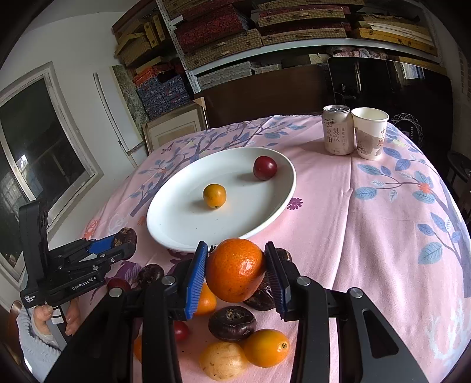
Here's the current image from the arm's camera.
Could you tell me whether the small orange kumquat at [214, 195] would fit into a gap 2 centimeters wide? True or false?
False.
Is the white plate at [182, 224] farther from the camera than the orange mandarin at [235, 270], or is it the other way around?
The white plate is the more distant one.
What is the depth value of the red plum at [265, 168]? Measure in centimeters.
The red plum at [265, 168] sits about 28.9 centimeters away.
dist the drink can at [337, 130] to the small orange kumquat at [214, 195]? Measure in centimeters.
I get 24.7 centimeters.
